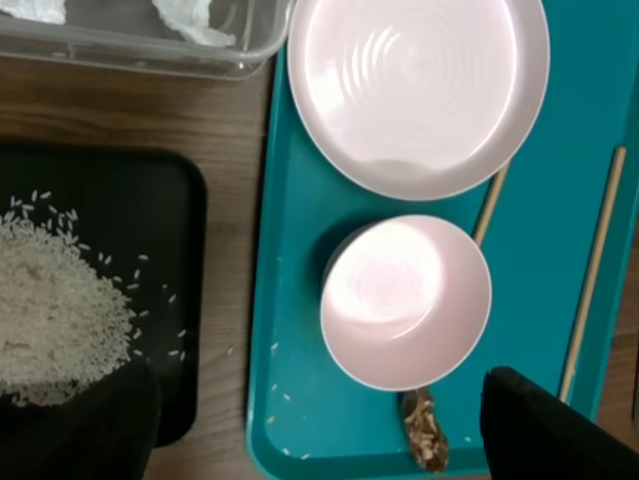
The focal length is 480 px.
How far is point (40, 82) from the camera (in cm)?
28.6
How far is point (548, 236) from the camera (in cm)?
38.8
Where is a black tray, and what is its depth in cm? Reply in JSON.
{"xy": [135, 190], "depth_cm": 30.6}
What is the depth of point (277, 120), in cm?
31.0
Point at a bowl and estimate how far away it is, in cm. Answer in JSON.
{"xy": [407, 280], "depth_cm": 35.7}
